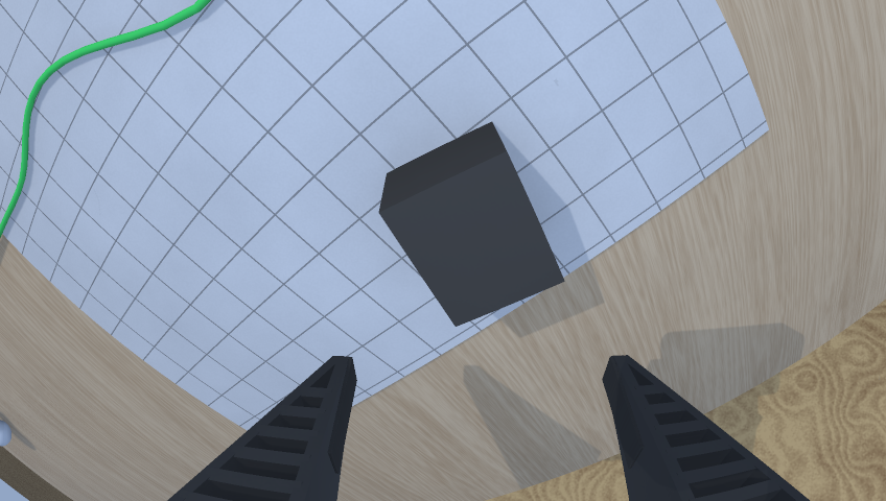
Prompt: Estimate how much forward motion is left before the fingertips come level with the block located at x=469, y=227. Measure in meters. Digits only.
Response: 0.015

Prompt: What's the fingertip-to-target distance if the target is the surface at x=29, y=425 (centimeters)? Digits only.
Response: 37.0

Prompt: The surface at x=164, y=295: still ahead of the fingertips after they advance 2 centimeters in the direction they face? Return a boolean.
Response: True

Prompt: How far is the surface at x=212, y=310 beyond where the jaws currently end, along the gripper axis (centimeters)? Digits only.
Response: 3.7

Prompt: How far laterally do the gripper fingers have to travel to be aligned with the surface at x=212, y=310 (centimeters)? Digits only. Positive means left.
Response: 10.4

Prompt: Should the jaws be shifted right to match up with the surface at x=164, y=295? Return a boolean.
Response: False

